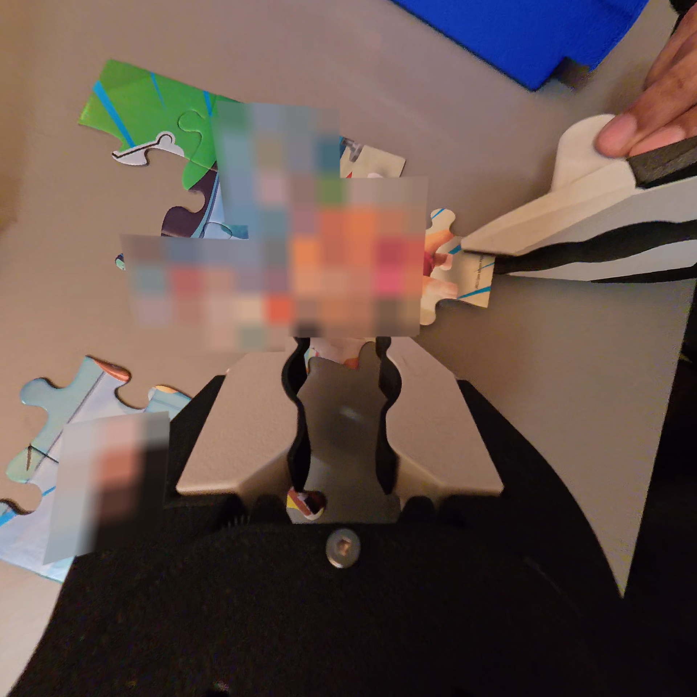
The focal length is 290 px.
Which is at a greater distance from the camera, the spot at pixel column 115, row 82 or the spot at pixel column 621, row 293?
spot at pixel column 621, row 293

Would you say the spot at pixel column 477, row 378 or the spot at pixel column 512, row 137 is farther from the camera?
spot at pixel column 512, row 137

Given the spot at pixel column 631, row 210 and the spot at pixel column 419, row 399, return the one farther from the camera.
spot at pixel column 631, row 210

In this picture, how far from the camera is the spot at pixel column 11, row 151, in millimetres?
147

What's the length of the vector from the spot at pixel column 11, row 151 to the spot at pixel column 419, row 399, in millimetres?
230

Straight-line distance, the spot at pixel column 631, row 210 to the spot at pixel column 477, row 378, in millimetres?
94

